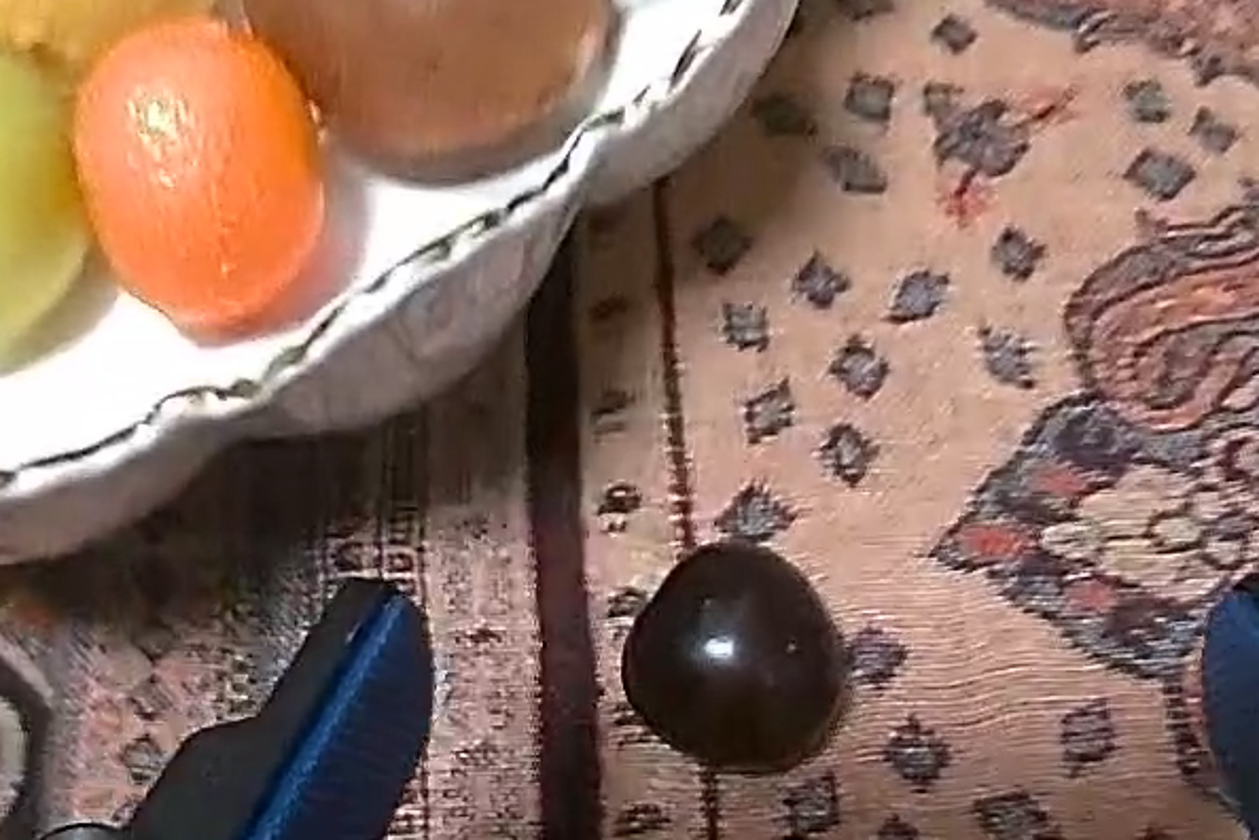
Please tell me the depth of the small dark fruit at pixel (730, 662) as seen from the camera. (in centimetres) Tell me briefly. About 15.5 cm.
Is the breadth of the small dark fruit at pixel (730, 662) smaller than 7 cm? yes
